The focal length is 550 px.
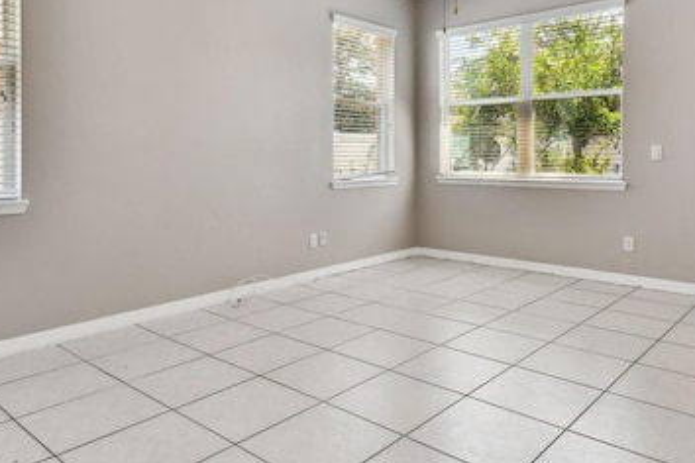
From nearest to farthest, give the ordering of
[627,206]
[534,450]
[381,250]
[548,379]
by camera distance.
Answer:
[534,450], [548,379], [627,206], [381,250]

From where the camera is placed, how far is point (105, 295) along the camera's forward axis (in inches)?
142

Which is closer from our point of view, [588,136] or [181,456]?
[181,456]

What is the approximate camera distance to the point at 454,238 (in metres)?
5.69

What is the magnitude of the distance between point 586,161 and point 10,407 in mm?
4295

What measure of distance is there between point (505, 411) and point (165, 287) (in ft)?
8.04

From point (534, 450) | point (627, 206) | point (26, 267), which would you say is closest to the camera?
point (534, 450)

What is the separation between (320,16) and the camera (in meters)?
4.70

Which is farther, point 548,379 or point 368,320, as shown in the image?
point 368,320

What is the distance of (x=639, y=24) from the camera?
4.13 metres

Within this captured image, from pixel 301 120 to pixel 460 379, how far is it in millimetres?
2683

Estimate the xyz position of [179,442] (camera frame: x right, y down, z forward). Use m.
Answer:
(-0.64, 0.80, 2.28)

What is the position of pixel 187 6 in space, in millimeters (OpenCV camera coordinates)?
(-1123, -1600, 3764)

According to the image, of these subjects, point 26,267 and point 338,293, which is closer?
point 26,267

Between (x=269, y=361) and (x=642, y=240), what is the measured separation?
3155 mm

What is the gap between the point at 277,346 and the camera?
131 inches

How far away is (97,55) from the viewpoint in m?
3.37

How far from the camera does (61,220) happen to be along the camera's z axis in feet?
11.0

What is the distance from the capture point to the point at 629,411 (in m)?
2.41

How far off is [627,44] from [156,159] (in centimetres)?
377

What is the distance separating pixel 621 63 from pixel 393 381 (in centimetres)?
330

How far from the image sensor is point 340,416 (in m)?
2.45

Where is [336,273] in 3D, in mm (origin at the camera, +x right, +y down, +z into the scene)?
(-80, 357, 5111)
